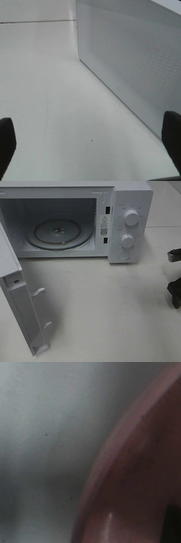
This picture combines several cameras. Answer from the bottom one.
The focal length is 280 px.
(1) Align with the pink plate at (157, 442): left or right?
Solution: right
